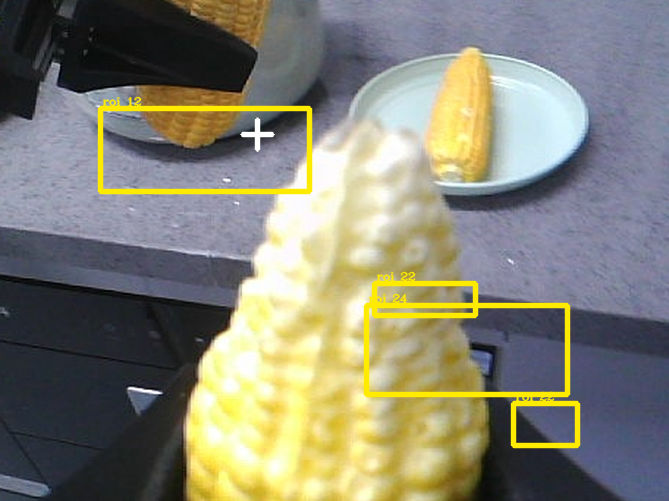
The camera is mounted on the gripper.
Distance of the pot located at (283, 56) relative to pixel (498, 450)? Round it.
Approx. 59cm
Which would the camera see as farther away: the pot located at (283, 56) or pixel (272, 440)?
The pot located at (283, 56)
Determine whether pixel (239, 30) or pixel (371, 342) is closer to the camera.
Pixel (371, 342)
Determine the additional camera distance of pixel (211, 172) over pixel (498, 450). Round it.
Approx. 55cm
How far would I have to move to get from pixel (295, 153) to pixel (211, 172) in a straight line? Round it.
Approx. 8cm
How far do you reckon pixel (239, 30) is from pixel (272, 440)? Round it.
Approx. 25cm
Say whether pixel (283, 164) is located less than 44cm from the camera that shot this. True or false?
False
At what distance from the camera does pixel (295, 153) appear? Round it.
Approx. 65cm
